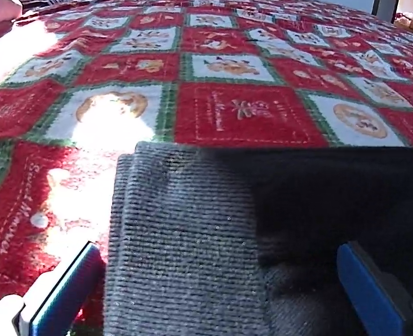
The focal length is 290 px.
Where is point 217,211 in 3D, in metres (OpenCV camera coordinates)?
(0.004, 0.017, 0.108)

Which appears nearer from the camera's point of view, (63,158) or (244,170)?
(244,170)

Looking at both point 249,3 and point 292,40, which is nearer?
point 292,40

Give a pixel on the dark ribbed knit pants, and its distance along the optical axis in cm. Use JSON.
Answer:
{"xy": [365, 217], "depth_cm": 11.5}

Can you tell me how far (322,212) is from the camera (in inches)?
4.52

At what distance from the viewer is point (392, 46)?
20.52 inches

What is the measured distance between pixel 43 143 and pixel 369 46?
594 mm

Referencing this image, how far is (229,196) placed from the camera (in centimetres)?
11.2

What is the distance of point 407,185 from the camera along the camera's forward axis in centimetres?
12.9

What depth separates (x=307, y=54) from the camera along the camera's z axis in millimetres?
369

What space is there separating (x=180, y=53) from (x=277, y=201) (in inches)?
9.40

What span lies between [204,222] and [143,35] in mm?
364

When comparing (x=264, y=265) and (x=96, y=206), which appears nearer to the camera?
(x=264, y=265)

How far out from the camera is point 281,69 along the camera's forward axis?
0.279 metres

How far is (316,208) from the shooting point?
0.379ft

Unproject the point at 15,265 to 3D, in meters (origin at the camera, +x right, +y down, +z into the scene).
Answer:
(-0.085, 0.043, 0.099)

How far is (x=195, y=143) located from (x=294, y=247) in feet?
0.280

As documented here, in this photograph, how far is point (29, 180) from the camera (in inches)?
5.18
